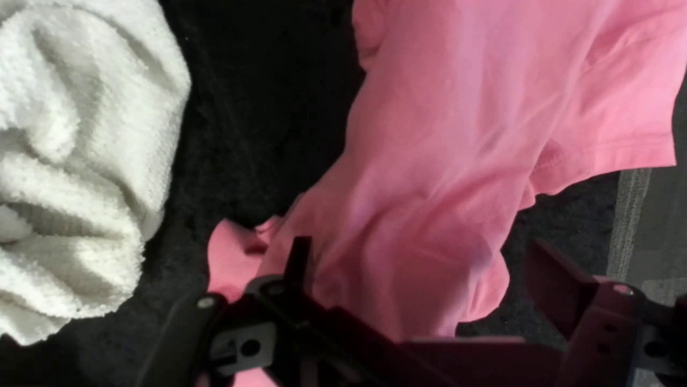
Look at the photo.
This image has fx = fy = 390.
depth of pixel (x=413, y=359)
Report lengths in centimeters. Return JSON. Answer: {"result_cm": 7.9}
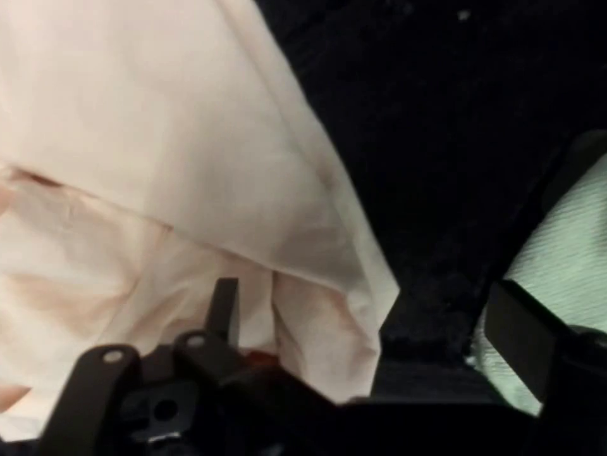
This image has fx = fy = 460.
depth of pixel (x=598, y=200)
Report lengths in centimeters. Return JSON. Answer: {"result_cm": 21.3}
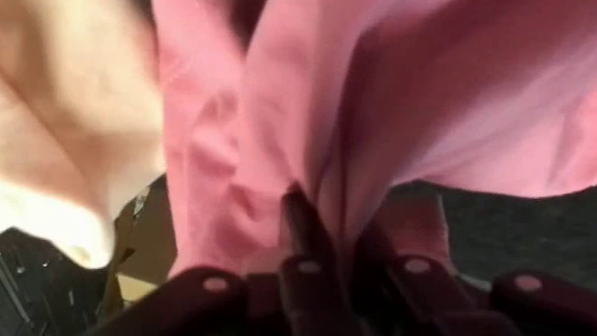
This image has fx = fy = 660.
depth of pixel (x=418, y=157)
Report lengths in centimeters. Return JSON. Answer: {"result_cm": 15.2}
